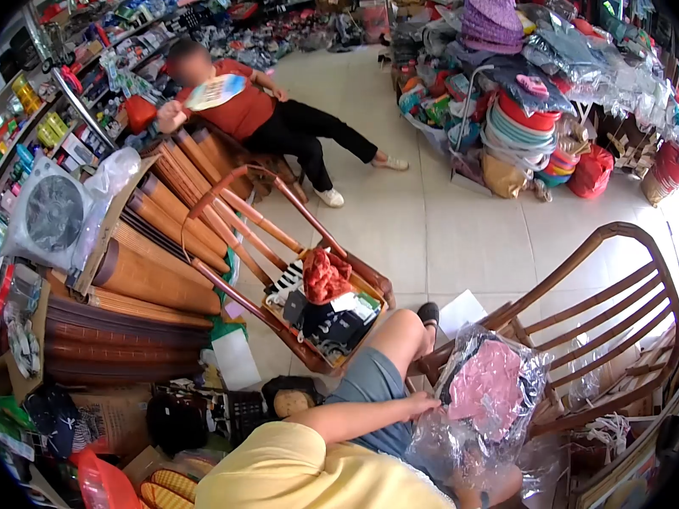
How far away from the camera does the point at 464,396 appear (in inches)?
19.92

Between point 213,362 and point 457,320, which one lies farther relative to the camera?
point 213,362

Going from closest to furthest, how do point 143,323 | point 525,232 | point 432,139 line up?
point 143,323, point 525,232, point 432,139

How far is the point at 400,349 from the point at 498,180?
1053mm

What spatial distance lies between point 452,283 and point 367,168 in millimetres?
844

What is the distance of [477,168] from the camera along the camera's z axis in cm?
121.2

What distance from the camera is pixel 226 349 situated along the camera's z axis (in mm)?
1114

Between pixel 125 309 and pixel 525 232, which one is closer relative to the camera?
pixel 125 309

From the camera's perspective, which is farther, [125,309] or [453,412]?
[125,309]

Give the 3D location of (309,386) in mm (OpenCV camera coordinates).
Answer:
(-120, 531, 945)

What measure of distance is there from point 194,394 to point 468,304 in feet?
3.921

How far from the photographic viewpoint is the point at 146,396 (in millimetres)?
741

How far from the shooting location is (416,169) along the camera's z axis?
142.5 centimetres

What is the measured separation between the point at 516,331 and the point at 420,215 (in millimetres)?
826

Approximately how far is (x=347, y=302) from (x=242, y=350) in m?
0.666

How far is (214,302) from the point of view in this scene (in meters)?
1.206

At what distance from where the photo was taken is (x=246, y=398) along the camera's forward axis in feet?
3.092

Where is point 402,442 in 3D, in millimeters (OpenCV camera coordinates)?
(135, 407, 443)

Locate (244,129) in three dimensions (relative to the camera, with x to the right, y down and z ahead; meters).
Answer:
(-0.481, -0.631, 1.153)

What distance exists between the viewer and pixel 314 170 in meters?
1.200

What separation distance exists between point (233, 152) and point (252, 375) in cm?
111.7

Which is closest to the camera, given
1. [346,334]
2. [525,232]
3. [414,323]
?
[414,323]

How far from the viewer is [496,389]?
498mm
